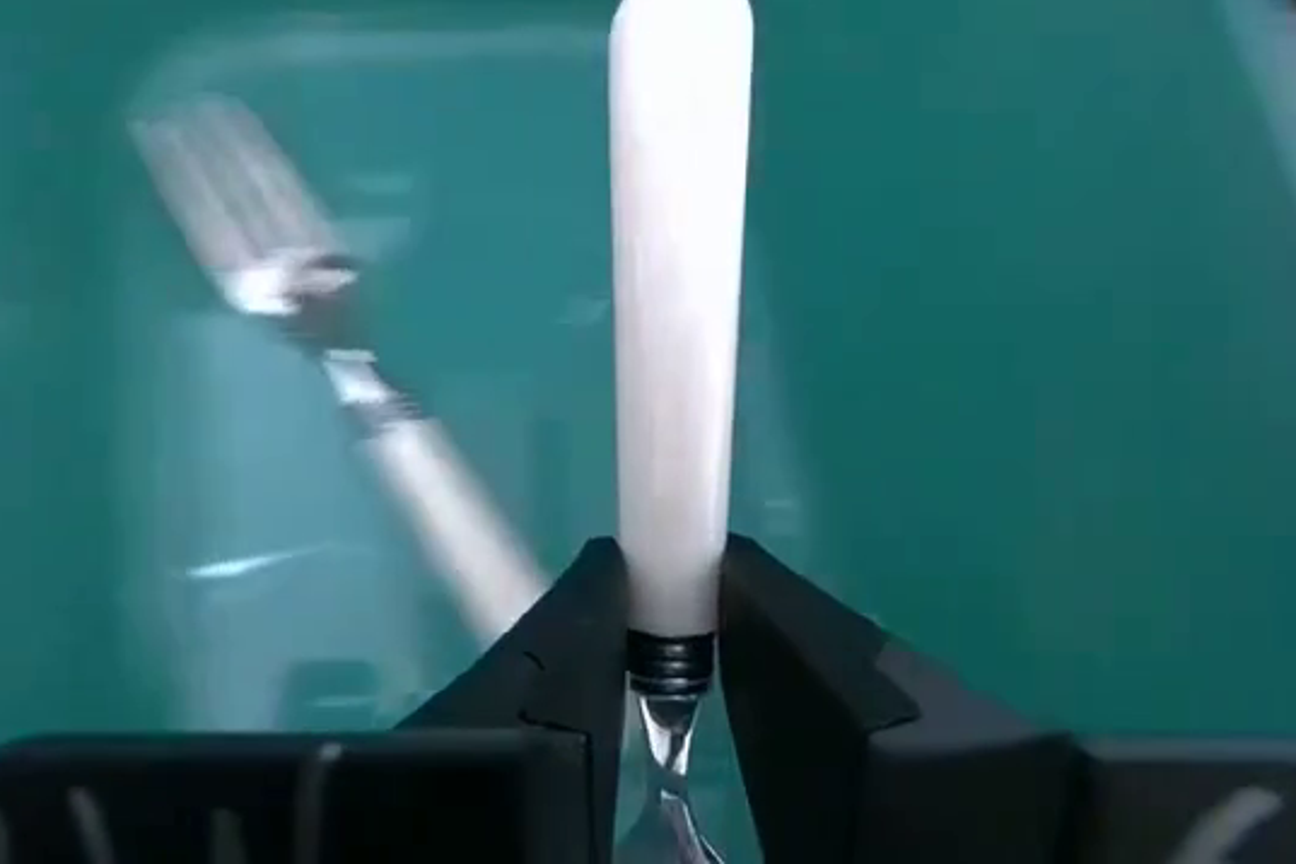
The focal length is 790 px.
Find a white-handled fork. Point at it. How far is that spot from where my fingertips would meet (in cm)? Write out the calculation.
Where the fingertips would meet: at (679, 568), depth ≈ 10.9 cm
White-handled fork: at (681, 283), depth ≈ 8.4 cm
Ahead = object depth - fingertip depth = 8.4 - 10.9 = -2.5 cm
Right of the fingertips ≈ -0.2 cm
Down from the fingertips ≈ -3.5 cm
Distance = sqrt(ahead^2 + right^2 + down^2) = sqrt((-2.5)^2 + (-0.2)^2 + (-3.5)^2) = 4.3 cm
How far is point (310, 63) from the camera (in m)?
0.205
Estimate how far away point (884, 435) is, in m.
0.165
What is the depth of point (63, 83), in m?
0.166
